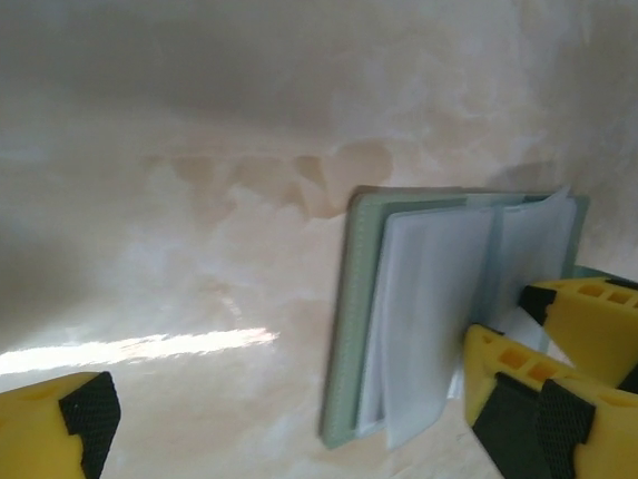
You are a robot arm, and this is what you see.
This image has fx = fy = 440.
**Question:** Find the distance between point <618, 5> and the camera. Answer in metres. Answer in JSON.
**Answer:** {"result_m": 0.205}

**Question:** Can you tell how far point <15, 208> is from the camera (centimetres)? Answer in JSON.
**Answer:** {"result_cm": 9.8}

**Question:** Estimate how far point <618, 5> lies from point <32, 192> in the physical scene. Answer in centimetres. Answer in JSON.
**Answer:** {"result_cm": 25.4}

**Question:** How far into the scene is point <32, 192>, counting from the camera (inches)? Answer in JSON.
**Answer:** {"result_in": 3.9}

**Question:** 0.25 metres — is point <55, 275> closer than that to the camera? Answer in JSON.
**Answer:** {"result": true}

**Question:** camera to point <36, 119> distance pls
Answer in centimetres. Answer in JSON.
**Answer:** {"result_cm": 9.5}

